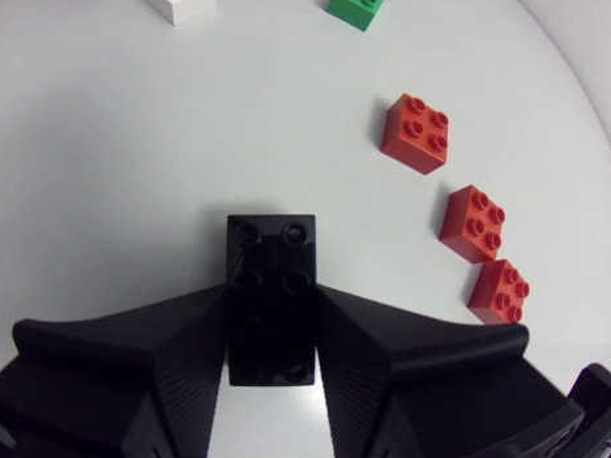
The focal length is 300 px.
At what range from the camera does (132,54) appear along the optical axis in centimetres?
12.4

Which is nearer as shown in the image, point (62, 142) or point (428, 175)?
point (62, 142)

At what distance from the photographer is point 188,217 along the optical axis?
120mm

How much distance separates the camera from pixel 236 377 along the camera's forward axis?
0.100 m

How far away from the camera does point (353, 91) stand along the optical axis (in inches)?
6.12

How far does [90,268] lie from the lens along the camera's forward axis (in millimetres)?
103

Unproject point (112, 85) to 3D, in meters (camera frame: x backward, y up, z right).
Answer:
(-0.118, 0.075, -0.100)

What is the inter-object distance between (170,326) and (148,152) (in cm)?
9.6

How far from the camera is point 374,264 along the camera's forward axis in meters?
0.139

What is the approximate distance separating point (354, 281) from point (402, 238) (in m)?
0.035

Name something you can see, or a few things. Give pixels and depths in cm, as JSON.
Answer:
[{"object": "black brick", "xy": [270, 294], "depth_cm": 10.0}]

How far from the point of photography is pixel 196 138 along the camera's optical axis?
12.6 centimetres

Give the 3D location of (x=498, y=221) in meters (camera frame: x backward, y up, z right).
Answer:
(-0.141, 0.003, 0.108)

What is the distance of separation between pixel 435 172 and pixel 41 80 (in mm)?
243

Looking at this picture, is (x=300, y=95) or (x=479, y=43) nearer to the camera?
(x=300, y=95)

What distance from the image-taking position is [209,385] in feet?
0.250

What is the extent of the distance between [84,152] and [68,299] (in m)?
0.070

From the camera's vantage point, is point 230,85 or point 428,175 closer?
point 230,85
